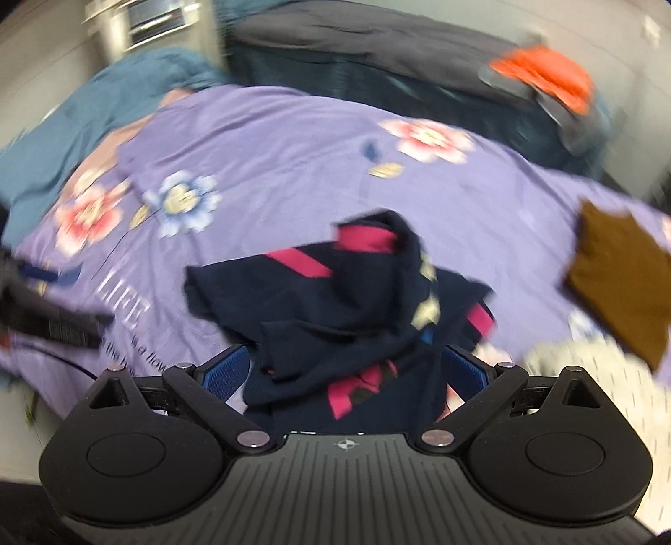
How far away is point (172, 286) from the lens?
0.337m

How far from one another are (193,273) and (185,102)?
18.44 inches

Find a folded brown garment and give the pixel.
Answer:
[617, 285]

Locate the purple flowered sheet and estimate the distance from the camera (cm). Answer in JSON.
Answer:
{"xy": [273, 167], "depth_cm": 45.6}

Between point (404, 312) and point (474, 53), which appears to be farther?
point (474, 53)

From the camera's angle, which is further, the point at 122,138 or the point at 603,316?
the point at 122,138

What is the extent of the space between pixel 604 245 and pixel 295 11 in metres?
1.582

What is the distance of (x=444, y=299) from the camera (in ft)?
1.084

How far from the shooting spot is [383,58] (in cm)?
79.4

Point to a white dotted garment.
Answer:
(598, 375)

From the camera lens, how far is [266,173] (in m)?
0.448

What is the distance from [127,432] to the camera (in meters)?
0.050

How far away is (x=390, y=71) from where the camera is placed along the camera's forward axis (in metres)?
0.808

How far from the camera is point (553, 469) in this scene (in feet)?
0.136

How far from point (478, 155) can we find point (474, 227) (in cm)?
18.1

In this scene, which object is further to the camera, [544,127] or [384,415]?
[544,127]

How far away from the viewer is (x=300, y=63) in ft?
3.264

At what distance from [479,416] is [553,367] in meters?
0.199

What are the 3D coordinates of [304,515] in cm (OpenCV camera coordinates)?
(-0.7, 3.7, 3.9)

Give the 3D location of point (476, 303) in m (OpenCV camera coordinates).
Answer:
(0.142, 0.026, 0.321)
